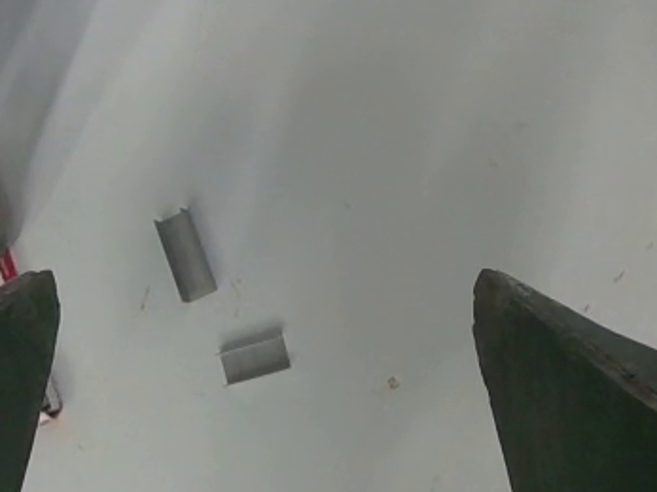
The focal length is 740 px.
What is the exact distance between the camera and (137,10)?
1.029 ft

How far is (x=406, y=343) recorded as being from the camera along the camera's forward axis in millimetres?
273

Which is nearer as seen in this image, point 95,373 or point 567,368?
point 567,368

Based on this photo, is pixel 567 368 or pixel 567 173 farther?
pixel 567 173

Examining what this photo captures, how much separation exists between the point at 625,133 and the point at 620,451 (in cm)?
19.4

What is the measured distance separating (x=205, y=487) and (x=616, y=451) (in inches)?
8.70

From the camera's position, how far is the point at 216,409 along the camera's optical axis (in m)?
0.288

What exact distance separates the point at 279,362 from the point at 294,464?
3.8 cm

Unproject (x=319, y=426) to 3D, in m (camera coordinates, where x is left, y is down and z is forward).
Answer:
(0.004, 0.066, 0.278)

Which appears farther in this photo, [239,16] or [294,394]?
[239,16]

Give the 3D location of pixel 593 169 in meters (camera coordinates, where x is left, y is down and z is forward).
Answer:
(-0.092, -0.027, 0.264)

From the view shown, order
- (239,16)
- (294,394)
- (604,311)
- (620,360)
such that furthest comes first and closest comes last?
1. (239,16)
2. (294,394)
3. (604,311)
4. (620,360)

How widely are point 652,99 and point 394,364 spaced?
12.9 centimetres

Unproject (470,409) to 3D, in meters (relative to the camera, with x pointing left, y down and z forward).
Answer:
(-0.049, 0.057, 0.266)

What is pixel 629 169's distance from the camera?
0.857ft

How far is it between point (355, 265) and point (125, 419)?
112mm

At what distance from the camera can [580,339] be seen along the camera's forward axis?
4.22 inches

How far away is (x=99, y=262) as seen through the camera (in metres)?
0.306

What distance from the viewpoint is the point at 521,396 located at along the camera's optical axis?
0.125 metres

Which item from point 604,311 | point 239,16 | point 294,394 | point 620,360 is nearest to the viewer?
point 620,360

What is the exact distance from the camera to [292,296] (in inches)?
11.22

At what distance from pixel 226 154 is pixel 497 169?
0.105 meters

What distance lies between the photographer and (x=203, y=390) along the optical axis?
0.290m
